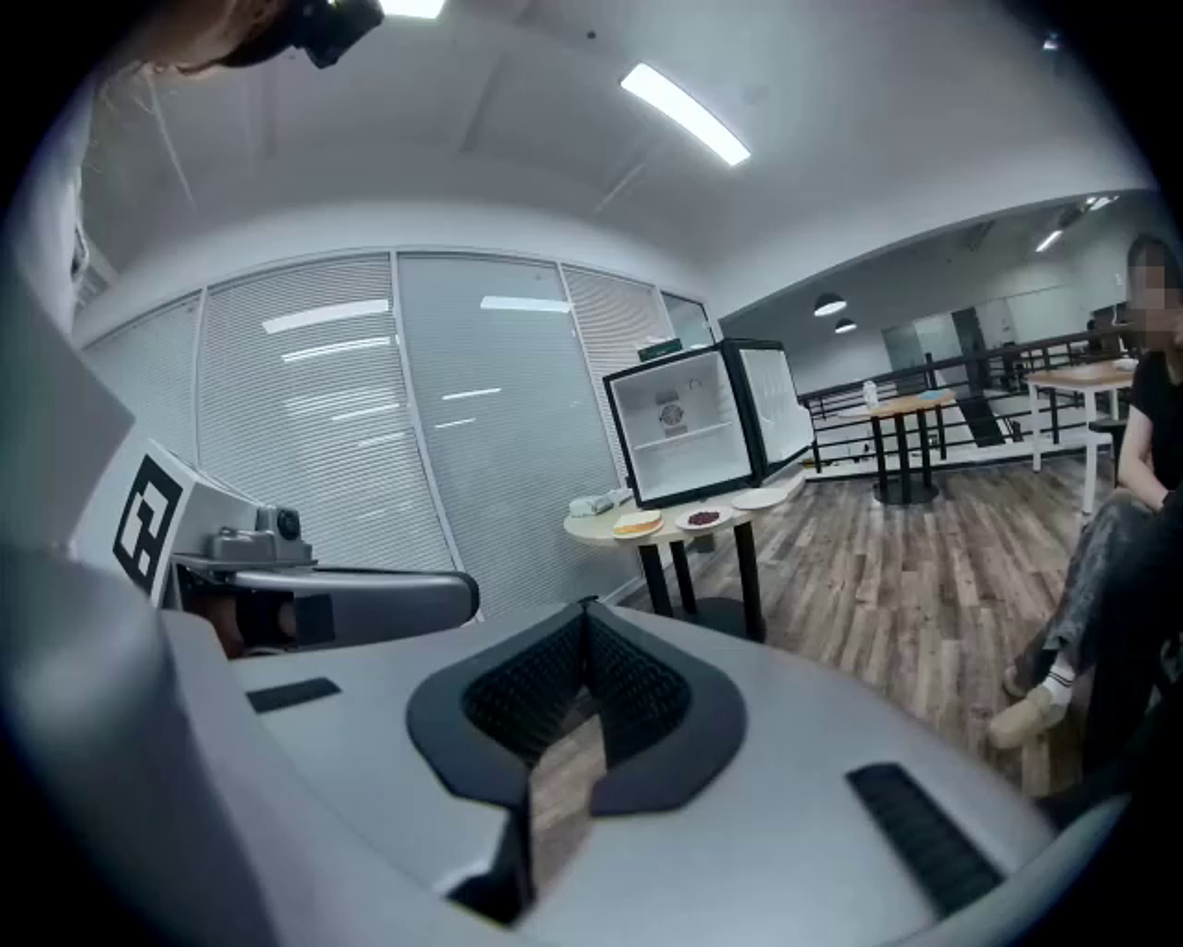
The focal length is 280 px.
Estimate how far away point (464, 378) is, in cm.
136.7
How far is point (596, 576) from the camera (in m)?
1.695
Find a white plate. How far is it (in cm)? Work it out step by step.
Location: (725, 511)
Edge pixels: (675, 522), (730, 513)
Apparent size = √((730 - 675)² + (522 - 513)²) = 56 px
Physical size ≈ 14.9 cm
Distance = focal length × physical size / apparent size = 280 × 14.9 / 56 = 74.5 cm
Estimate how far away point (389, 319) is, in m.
1.144
